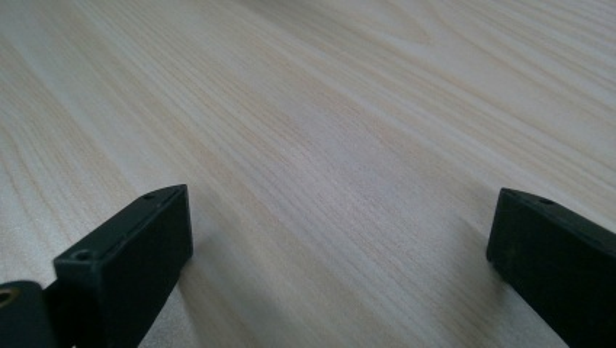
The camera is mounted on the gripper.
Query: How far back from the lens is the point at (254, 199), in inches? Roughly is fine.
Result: I'd say 4in.
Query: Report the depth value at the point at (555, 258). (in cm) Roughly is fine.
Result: Approximately 7cm.
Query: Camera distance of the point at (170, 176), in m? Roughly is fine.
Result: 0.11m from the camera.
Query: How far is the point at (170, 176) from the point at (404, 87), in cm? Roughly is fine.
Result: I get 9cm.
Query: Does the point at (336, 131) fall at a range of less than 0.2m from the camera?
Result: Yes.
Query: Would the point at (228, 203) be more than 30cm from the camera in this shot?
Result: No.
